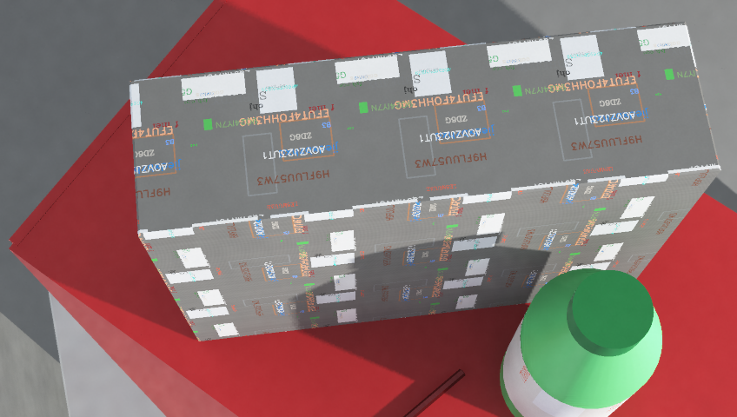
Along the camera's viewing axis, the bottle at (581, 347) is 0.45 meters out.
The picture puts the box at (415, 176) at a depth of 0.42 meters.
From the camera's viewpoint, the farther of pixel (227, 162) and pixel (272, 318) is pixel (272, 318).
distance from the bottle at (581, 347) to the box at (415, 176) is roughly 0.09 meters
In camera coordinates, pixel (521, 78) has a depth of 0.43 meters.
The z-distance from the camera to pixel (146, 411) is 1.06 meters.
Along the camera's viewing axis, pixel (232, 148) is 0.42 meters out.
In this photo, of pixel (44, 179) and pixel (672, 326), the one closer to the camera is pixel (672, 326).
